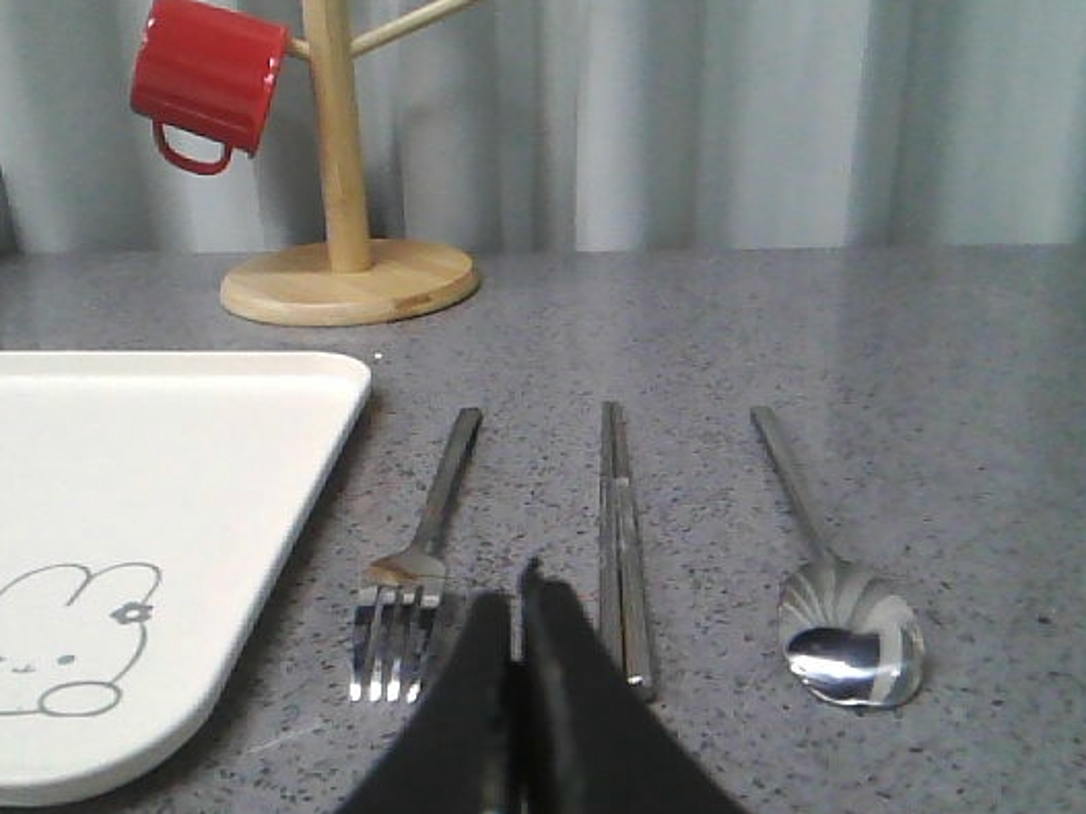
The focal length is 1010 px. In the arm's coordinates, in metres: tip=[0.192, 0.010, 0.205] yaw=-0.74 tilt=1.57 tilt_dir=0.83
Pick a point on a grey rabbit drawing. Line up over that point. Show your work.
Grey rabbit drawing: at (19, 643)
Going straight down, the gripper lands: below the image
Offset right in the image ≈ -0.145 m
Offset up in the image ≈ 0.142 m
Image right, in the arm's axes = (cos(yaw), sin(yaw)) = (cos(-0.74), sin(-0.74)) = (0.738, -0.674)
Image up, in the arm's axes = (-sin(yaw), cos(yaw)) = (0.674, 0.738)
Move = offset right × image right + offset up × image up = -0.145 × (0.738, -0.674) + 0.142 × (0.674, 0.738) = (-0.011, 0.203) m
Target = tip + move = (0.192, 0.010) + (-0.011, 0.203) = (0.181, 0.213) m
Length of the move = √((-0.011)² + 0.203²) = 0.203 m
Lined up before the move (within 0.02 m)? 0.203 ≥ 0.02, so no
